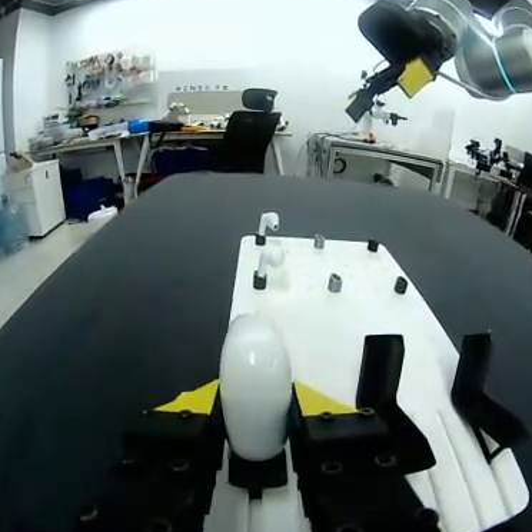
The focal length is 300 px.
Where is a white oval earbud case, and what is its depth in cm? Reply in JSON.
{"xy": [255, 373], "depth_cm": 9.2}
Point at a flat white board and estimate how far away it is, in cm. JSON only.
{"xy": [355, 318], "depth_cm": 20.7}
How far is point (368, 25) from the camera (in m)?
0.26
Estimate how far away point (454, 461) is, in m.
0.10
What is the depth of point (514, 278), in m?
0.29
